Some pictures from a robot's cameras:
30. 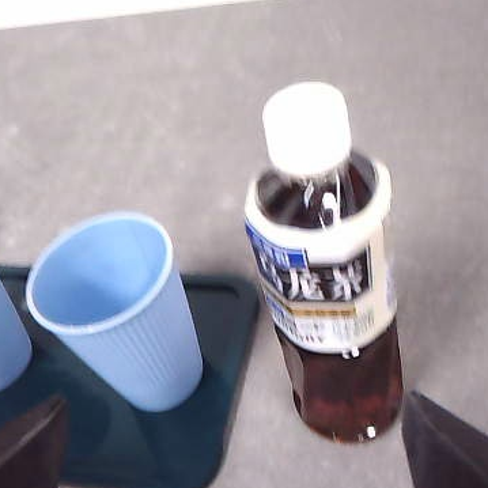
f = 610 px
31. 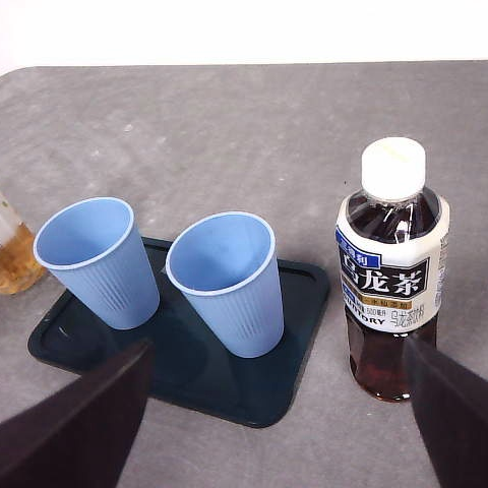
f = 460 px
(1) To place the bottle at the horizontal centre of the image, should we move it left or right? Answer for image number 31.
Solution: left
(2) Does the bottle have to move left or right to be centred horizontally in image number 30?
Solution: left
